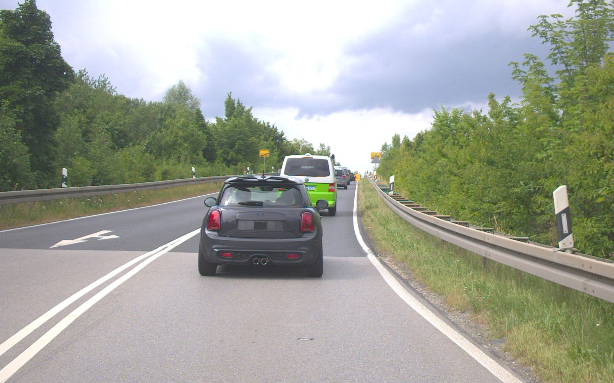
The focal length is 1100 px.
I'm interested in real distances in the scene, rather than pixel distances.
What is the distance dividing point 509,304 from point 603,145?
3772 millimetres

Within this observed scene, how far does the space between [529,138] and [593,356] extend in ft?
37.0

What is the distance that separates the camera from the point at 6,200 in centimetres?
2583

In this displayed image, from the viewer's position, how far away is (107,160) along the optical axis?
4537cm

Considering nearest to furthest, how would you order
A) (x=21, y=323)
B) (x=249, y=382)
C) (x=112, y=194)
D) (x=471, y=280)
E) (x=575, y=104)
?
1. (x=249, y=382)
2. (x=21, y=323)
3. (x=471, y=280)
4. (x=575, y=104)
5. (x=112, y=194)

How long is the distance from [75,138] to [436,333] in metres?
33.5

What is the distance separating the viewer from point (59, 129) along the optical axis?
3635cm

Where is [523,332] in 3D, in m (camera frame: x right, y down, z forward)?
(1.87, 1.24, 9.39)

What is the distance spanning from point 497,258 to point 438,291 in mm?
1144

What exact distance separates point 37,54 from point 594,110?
76.2 feet

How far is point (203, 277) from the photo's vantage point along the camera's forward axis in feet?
49.5

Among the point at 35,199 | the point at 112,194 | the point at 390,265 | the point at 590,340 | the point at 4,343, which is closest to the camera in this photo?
the point at 590,340

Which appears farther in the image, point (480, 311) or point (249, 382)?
point (480, 311)

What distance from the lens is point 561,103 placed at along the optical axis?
22.2m

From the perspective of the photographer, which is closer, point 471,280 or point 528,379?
point 528,379

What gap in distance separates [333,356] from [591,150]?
716cm

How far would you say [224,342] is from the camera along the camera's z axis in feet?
31.3

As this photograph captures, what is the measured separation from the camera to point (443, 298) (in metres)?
13.2

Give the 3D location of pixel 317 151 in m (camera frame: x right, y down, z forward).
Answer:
(0.39, -1.14, 34.71)

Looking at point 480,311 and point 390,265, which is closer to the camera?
point 480,311

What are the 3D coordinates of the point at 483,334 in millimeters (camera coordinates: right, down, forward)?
(1660, 1358, 10174)

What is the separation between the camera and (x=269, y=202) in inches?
574

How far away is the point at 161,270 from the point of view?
1608 centimetres
